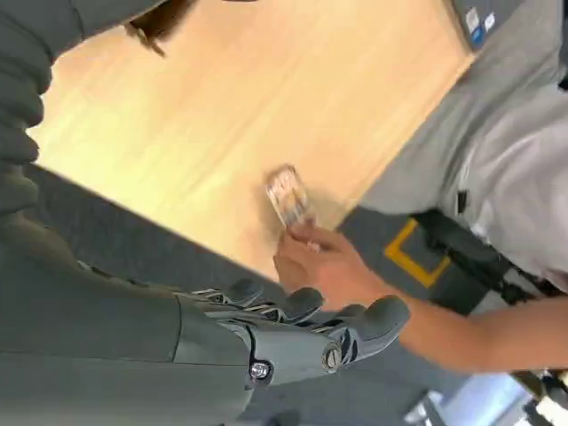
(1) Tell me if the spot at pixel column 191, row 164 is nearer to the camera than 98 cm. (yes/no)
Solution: Yes
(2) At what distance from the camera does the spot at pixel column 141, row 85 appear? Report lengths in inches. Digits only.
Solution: 13.9
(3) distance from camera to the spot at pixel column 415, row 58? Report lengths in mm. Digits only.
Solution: 480
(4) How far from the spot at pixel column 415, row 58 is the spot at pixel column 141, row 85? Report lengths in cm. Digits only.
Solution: 33.2
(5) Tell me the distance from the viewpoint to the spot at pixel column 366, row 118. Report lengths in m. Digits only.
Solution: 0.489
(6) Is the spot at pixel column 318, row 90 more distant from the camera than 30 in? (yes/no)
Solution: No
